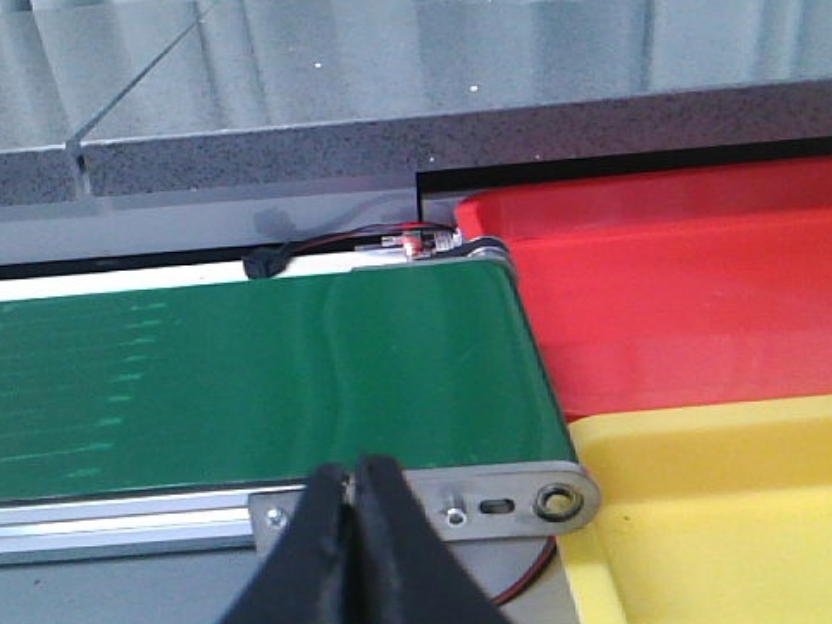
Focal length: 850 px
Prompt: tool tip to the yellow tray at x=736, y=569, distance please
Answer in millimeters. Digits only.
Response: 255

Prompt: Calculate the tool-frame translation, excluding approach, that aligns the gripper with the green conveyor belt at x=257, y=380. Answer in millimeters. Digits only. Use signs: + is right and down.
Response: -40, 80

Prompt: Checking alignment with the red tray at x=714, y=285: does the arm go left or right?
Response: right

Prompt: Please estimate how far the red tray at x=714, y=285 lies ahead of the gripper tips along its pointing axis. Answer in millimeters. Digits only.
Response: 378

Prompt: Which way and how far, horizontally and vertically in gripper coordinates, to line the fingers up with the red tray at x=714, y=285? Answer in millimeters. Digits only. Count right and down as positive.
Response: 211, 100

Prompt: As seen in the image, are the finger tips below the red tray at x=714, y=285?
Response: yes

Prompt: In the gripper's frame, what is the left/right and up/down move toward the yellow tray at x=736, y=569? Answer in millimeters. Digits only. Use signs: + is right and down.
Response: 140, 135

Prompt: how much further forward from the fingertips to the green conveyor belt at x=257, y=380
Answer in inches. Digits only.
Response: 8.2

